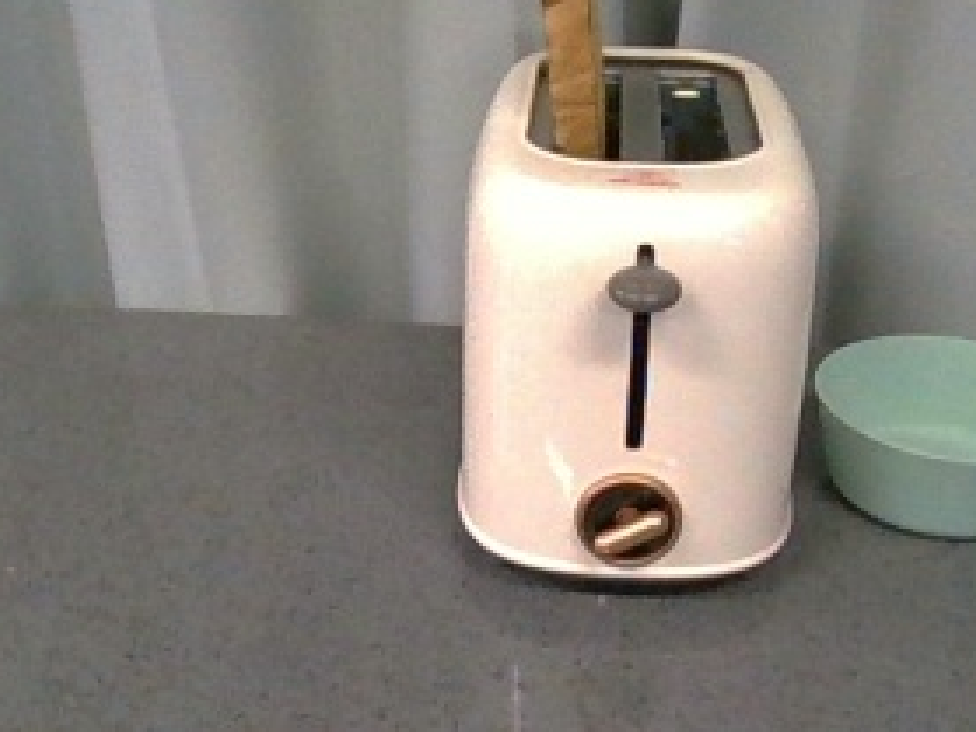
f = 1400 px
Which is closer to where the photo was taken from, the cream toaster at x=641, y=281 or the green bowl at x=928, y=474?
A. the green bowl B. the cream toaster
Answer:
B
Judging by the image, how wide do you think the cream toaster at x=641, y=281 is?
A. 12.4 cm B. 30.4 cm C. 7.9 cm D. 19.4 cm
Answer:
A
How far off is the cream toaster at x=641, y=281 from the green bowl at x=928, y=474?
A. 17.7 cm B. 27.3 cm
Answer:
A
